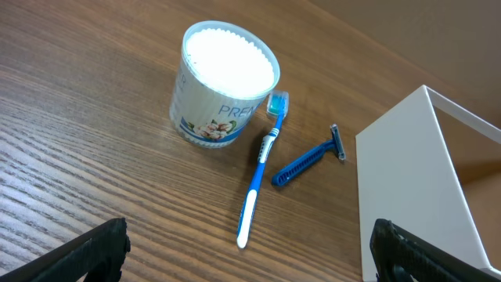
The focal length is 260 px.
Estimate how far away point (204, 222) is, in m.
0.204
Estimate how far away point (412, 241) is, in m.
0.073
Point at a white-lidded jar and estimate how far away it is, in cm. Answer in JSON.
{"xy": [211, 112], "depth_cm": 19.8}
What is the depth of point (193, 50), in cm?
18.7
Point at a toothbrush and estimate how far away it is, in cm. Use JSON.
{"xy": [277, 108], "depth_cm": 29.9}
